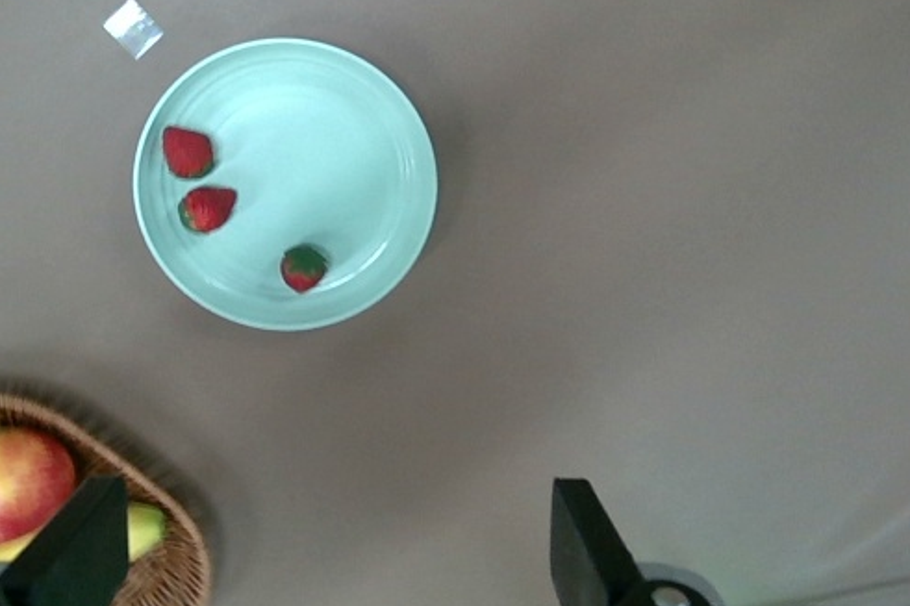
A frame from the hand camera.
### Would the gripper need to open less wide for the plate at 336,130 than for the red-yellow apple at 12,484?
no

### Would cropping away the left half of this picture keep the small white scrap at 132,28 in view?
no

